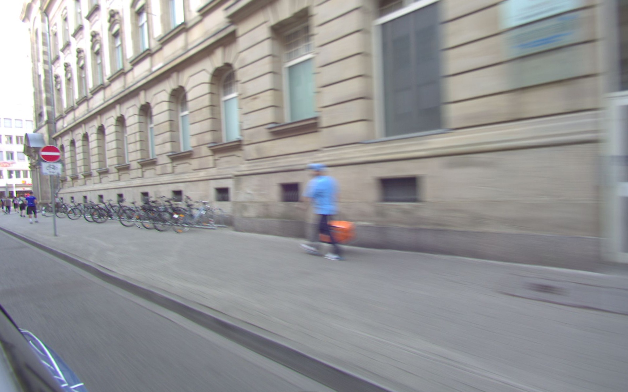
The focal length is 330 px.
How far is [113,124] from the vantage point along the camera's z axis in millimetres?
19072

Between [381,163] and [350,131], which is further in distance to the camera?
[350,131]

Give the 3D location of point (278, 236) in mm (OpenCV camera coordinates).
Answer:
(-817, 1084, 8740)

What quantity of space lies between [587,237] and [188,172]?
12737 mm

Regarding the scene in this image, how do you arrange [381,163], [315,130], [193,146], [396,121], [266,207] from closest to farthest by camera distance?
[381,163]
[396,121]
[315,130]
[266,207]
[193,146]

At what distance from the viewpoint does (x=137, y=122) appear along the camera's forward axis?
16846mm

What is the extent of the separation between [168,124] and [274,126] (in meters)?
7.94

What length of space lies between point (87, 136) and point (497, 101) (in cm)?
2597

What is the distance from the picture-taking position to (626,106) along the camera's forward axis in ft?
15.1

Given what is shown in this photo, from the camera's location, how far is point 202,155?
504 inches

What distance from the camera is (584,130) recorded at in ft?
14.5

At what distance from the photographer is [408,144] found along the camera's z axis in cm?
614

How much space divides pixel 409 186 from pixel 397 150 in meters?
0.71

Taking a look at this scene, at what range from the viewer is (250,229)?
31.1 feet

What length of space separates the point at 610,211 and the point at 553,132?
124cm

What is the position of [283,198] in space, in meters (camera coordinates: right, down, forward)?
(-0.68, 0.09, 8.76)

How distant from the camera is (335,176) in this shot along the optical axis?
5.82m

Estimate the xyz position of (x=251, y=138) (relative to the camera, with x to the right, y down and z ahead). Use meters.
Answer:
(-1.74, -1.63, 9.78)

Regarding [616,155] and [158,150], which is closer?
[616,155]

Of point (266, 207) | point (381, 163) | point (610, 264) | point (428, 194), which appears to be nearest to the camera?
point (610, 264)

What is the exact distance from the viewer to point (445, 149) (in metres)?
5.60

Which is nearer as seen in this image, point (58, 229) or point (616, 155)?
point (616, 155)

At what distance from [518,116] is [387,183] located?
7.87 ft
